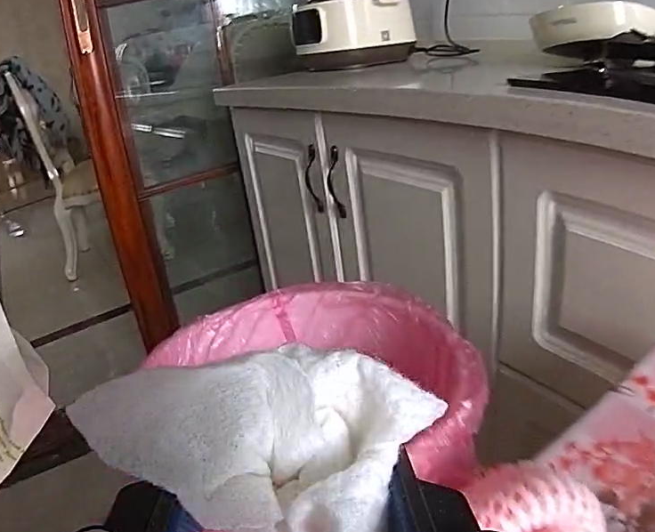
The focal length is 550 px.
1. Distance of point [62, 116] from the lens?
95.0 inches
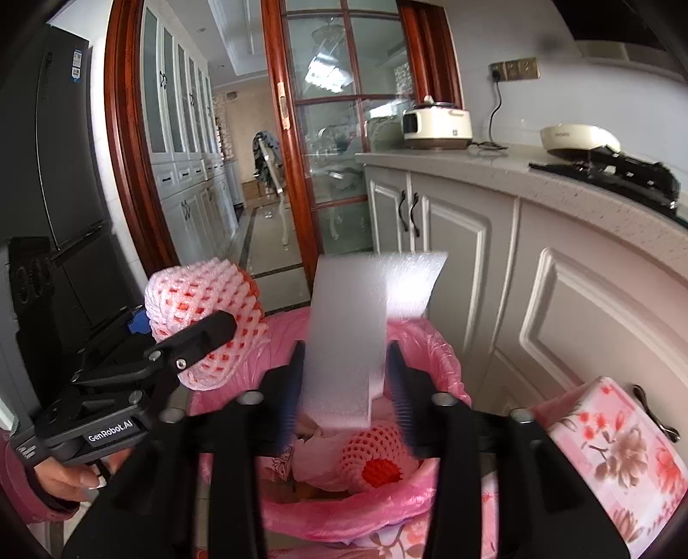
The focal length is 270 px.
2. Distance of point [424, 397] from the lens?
3.3 inches
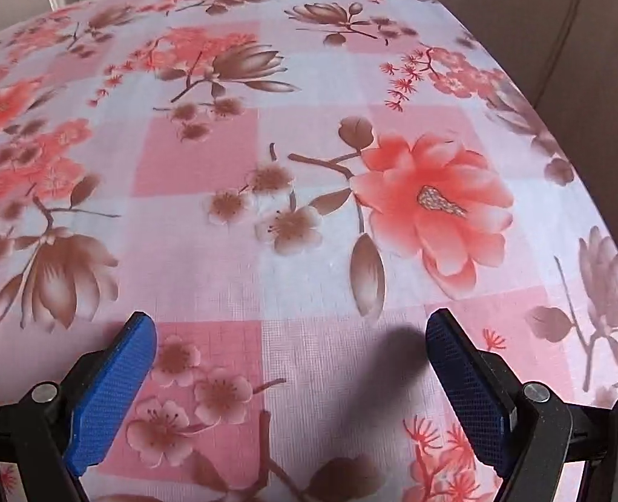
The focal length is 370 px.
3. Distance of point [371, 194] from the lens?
6.0 inches
